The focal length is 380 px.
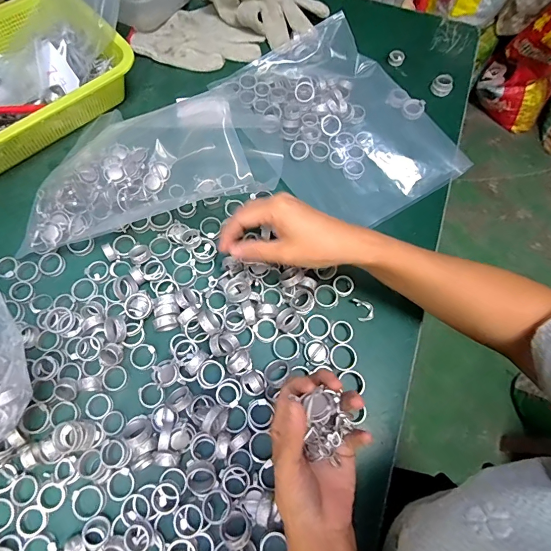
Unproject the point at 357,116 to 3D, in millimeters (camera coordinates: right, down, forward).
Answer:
(110, -217, 515)

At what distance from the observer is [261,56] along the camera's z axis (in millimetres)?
548

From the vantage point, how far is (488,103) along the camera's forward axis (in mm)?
1561

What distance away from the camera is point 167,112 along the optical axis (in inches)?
19.35

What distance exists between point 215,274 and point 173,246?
0.202 feet

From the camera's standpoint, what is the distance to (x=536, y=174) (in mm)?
1495

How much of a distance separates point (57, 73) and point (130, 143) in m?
0.127

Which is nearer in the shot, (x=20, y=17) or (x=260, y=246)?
(x=260, y=246)

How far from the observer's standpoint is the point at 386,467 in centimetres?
37.9

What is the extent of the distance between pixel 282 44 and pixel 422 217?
32.9 cm

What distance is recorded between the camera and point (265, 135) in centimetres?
49.2

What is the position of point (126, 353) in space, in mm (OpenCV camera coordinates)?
(-154, 80, 382)

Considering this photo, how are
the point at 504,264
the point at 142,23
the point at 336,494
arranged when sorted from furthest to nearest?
the point at 504,264 → the point at 142,23 → the point at 336,494

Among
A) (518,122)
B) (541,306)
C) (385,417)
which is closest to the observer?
(541,306)

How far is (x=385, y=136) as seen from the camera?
1.628 feet

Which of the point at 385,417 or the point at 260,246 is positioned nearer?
the point at 260,246

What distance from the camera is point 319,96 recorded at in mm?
521

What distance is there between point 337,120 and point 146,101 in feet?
0.871

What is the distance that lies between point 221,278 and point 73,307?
0.161 meters

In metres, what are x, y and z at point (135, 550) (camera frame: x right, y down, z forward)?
(-0.117, 0.228, 0.316)

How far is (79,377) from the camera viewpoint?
0.366 metres

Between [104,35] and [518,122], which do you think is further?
[518,122]

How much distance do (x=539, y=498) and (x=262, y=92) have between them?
1.671 ft
